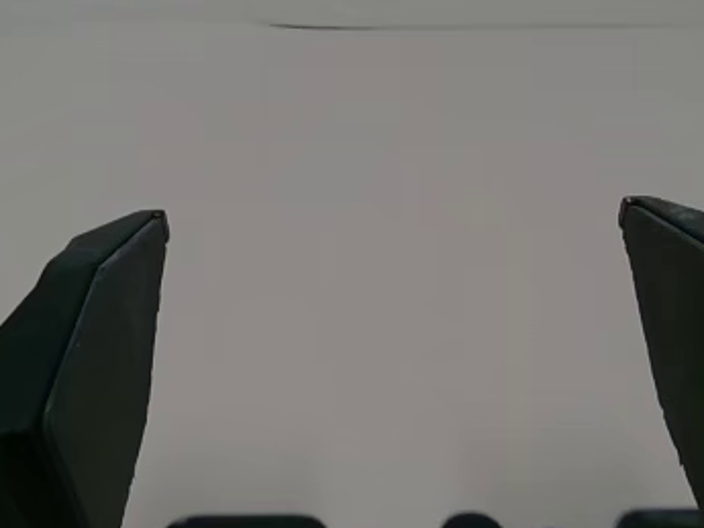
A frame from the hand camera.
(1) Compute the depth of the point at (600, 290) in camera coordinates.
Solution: about 246 mm
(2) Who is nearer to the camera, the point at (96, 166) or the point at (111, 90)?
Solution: the point at (96, 166)
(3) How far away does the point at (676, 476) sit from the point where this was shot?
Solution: about 196 mm
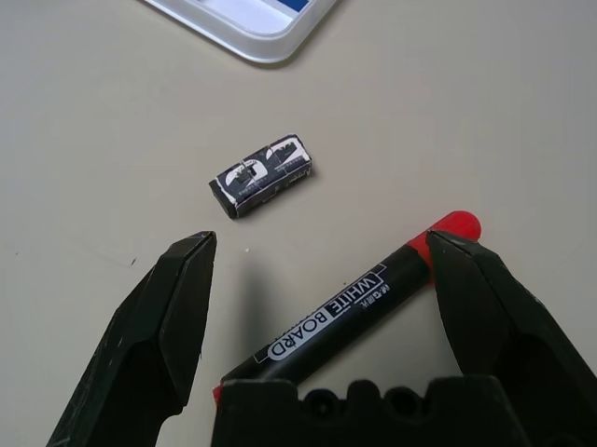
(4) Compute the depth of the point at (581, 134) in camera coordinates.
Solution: about 174 mm
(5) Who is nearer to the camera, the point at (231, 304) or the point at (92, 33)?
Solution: the point at (231, 304)
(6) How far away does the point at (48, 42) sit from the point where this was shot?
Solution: about 174 mm
